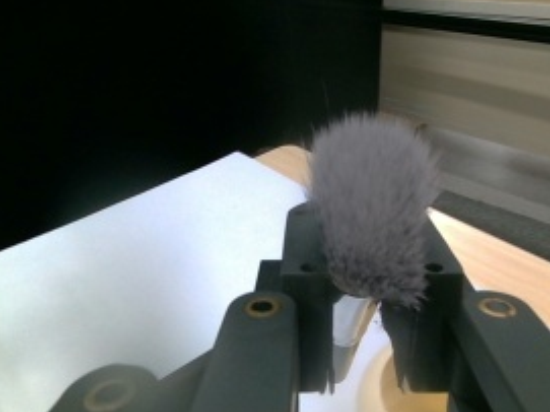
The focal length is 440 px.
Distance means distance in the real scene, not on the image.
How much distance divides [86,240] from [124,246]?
2.38 inches

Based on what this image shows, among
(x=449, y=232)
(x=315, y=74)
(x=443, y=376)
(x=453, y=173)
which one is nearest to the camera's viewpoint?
(x=443, y=376)

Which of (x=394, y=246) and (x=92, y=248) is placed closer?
(x=394, y=246)

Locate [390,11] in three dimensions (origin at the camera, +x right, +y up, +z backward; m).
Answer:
(0.323, 0.543, -1.204)

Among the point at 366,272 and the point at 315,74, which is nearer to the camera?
the point at 366,272

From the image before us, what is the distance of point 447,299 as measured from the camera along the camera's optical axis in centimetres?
7.1

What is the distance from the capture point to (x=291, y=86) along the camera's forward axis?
1159 mm

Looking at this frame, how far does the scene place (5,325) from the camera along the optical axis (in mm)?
465

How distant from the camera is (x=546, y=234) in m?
1.460

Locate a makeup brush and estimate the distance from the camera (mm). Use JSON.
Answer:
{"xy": [372, 206], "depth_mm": 77}

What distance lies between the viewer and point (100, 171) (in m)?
0.918

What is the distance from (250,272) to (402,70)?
1.458 metres

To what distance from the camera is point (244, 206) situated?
59.1cm

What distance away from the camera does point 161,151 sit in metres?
0.990

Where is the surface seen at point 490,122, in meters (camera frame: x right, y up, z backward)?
(0.757, 0.293, -1.489)

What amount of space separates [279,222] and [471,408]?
481mm

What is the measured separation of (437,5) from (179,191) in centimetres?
96.5

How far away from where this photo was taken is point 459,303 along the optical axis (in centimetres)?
7.0
